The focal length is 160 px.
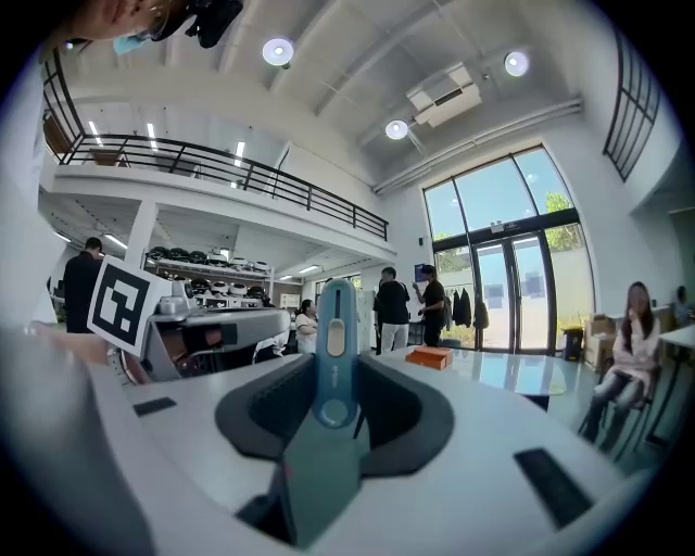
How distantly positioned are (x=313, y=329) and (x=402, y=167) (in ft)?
16.521

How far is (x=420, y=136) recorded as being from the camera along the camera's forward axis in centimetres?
335.5

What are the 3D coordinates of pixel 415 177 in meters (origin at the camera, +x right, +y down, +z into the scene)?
(2.036, -2.707, 3.795)

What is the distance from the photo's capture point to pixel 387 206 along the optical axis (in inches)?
187.05

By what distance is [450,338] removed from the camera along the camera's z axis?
3262mm

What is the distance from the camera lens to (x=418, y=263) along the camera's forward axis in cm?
384.2

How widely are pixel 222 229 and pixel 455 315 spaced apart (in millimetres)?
5229

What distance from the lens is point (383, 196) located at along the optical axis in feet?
16.005

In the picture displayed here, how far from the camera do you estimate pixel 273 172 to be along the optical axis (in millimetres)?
2737

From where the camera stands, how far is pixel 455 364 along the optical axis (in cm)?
80.8

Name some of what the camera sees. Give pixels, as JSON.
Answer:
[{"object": "utility knife", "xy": [335, 338]}]

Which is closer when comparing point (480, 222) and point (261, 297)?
point (261, 297)

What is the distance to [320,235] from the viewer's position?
9.966 feet

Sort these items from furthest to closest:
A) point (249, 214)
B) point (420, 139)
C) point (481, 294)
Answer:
point (420, 139)
point (481, 294)
point (249, 214)

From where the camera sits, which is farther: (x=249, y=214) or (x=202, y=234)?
(x=202, y=234)

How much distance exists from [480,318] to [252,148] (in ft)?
22.770

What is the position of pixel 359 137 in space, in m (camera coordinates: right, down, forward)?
(0.584, -4.109, 3.912)

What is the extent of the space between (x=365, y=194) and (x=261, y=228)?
3240 mm
